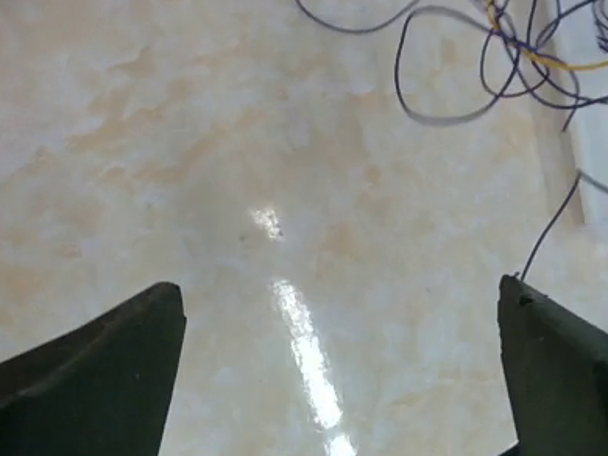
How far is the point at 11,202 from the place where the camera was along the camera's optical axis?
306 mm

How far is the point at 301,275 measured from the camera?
36.5cm

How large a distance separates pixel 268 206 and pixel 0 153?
14.2 centimetres

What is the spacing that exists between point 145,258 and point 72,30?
0.414 feet

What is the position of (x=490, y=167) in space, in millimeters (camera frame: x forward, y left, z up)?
(430, -134, 43)

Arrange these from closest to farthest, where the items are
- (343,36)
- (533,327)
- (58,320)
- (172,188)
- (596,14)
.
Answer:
(533,327), (58,320), (172,188), (343,36), (596,14)

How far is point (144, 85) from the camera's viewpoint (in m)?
0.337

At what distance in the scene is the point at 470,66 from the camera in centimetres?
43.0

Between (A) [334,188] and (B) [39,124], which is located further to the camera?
(A) [334,188]

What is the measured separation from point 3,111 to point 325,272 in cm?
19.4

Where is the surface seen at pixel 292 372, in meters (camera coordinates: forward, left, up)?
(0.358, 0.006, -0.084)

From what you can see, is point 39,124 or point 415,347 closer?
point 39,124

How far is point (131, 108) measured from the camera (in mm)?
333

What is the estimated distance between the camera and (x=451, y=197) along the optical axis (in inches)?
16.31

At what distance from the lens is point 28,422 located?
79 mm

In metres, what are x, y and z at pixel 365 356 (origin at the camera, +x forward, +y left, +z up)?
(0.378, -0.039, -0.080)

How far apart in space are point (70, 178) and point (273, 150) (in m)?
0.114

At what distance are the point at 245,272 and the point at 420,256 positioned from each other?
12.0cm

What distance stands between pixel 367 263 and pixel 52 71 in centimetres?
20.9

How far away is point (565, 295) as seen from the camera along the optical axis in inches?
17.67

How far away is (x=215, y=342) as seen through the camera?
34.2 centimetres

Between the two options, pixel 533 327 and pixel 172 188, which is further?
pixel 172 188

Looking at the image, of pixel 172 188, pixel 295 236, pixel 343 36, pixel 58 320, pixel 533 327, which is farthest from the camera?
pixel 343 36
